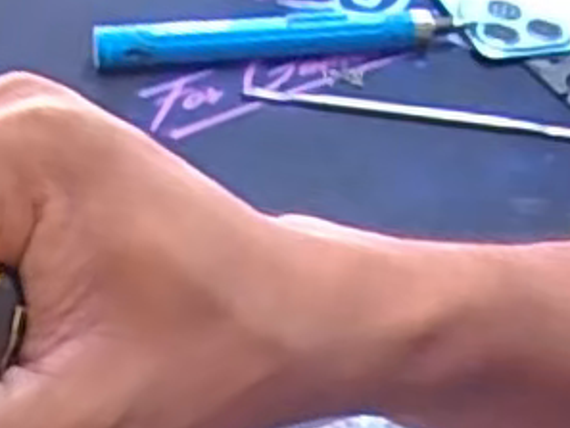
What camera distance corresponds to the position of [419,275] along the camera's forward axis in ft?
0.946

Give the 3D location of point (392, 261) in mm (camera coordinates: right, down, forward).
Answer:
(26, 12, 286)

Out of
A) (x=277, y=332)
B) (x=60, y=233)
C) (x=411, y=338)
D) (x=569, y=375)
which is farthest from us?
(x=569, y=375)

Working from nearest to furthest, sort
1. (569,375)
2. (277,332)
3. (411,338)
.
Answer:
(277,332) → (411,338) → (569,375)

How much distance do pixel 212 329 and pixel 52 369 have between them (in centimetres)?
3.2

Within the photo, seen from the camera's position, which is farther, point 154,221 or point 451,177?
point 451,177

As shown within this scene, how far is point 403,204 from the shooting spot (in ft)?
1.628

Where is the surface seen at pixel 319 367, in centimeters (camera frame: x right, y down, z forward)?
(0.7, 3.3, 25.6)

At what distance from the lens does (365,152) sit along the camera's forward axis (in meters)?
0.520

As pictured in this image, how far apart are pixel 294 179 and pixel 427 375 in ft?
0.720

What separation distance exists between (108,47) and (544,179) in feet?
0.661

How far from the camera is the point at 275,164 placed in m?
0.502

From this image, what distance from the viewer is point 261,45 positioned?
0.546 m

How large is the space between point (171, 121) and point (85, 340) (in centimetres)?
30.3

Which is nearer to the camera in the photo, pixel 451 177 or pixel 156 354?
pixel 156 354

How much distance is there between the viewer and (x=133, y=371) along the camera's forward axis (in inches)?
8.69

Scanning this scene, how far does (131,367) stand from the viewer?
0.724 ft

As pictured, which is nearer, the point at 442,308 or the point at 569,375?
the point at 442,308

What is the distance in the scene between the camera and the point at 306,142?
0.521 metres

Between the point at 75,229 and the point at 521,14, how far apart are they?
0.420 metres

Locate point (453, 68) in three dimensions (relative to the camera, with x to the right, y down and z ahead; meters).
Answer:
(0.081, -0.070, 0.566)

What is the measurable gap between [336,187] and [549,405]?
7.64 inches

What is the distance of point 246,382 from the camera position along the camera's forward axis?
0.239 m
